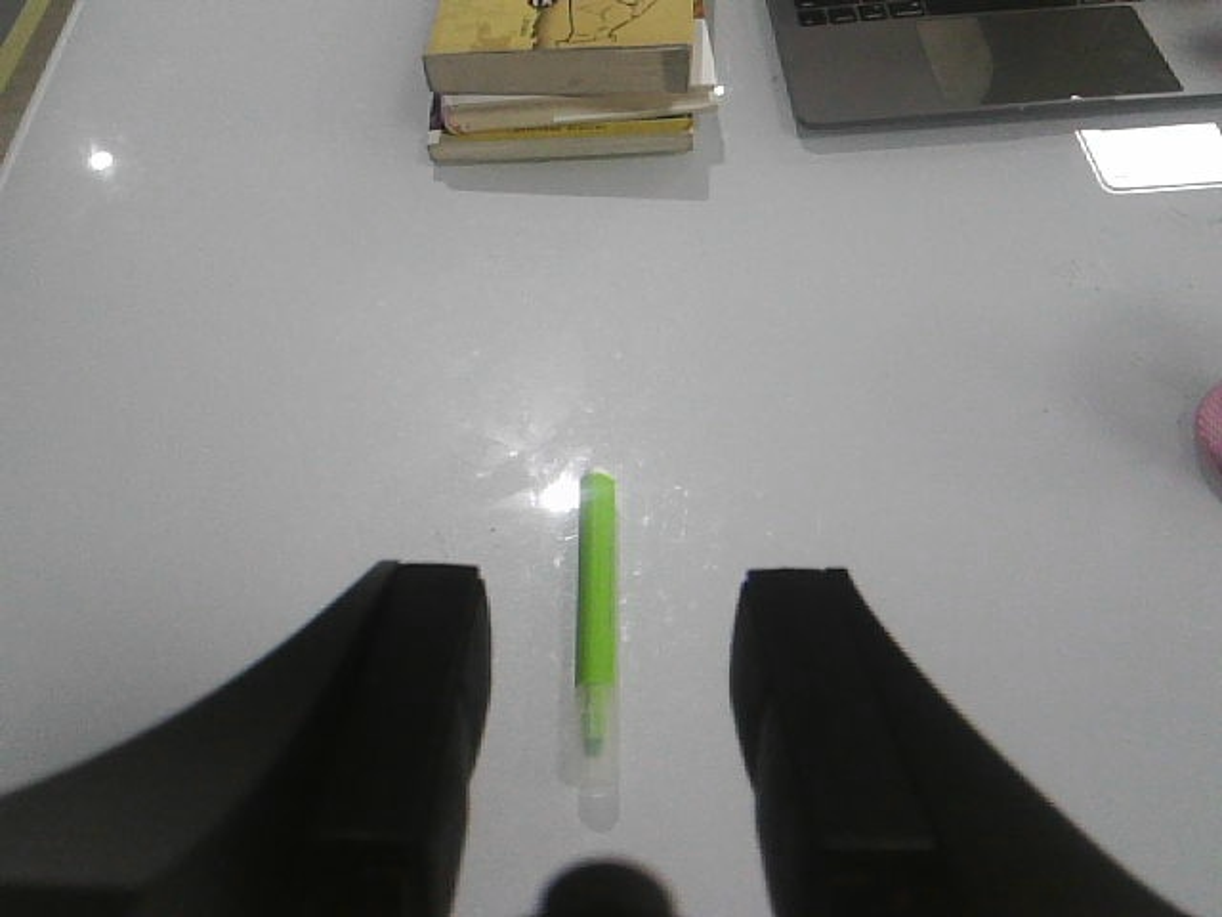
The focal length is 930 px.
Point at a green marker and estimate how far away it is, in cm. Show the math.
Location: (596, 530)
Edges: (594, 782), (599, 471)
Span in pixels = √((599 - 594)² + (782 - 471)²) = 311 px
Physical span ≈ 12.6 cm
Distance from the camera = focal length × physical span / span in pixels = 930 × 12.6 / 311 = 37.7 cm
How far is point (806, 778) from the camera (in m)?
0.08
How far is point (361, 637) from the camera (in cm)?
9.7
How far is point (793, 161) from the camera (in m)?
0.54
